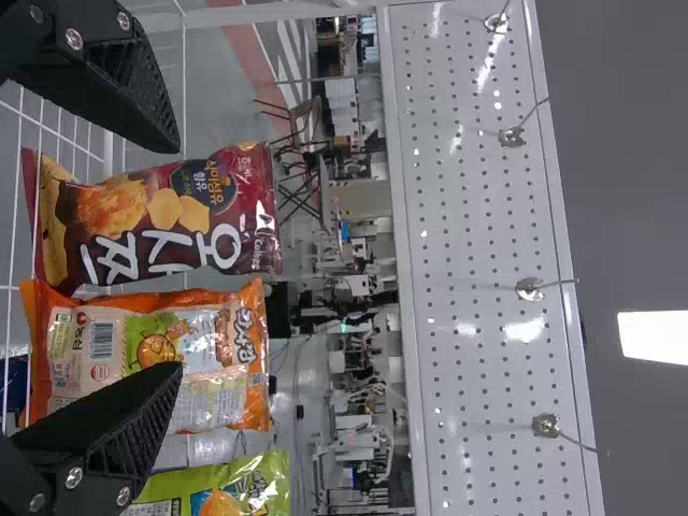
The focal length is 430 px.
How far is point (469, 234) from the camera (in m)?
0.477
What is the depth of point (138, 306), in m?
0.414
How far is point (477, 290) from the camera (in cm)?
46.8
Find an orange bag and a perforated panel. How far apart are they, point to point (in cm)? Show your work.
Orange bag: pixel (204, 349), depth ≈ 42.3 cm
Perforated panel: pixel (473, 269), depth ≈ 47.2 cm
Gap in the image plane ≈ 29.4 cm
Depth gap = 47.2 − 42.3 = 4.9 cm
Total distance = √(gap in the image plane² + depth gap²) = √(29.4² + 4.9²) = 29.8 cm
